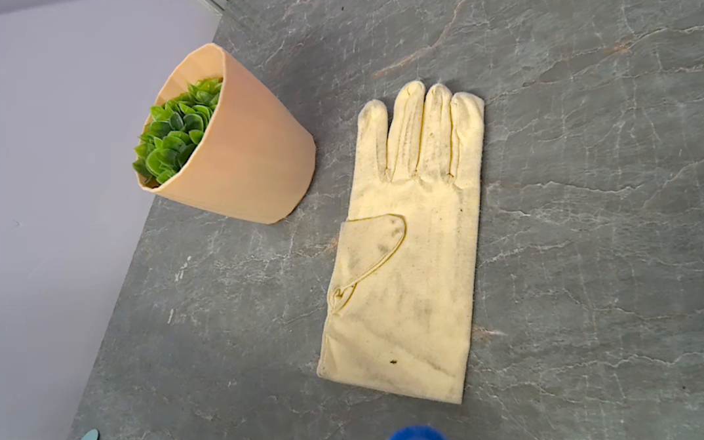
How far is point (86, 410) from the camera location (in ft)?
2.09

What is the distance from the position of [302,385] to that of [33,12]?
603 millimetres

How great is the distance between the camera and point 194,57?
1.473 ft

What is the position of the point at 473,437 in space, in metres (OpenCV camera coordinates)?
(0.078, 0.130, 0.266)

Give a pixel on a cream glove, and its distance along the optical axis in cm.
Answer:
(409, 251), 34.5 cm

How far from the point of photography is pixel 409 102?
392 millimetres

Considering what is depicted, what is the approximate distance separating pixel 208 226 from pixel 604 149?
461mm

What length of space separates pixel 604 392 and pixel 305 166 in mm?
326

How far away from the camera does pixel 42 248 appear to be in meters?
0.67

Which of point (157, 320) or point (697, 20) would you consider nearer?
point (697, 20)

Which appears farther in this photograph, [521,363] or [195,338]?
[195,338]

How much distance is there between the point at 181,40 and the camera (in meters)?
0.78

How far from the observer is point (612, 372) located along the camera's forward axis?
22.5 centimetres

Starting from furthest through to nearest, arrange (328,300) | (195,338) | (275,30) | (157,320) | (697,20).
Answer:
(275,30)
(157,320)
(195,338)
(328,300)
(697,20)

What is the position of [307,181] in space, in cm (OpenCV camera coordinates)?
(-4.1, -3.5, 45.9)

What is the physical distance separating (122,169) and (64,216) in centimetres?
9.9

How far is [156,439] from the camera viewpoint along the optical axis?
50.0cm

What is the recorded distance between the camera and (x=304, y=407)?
0.37 meters
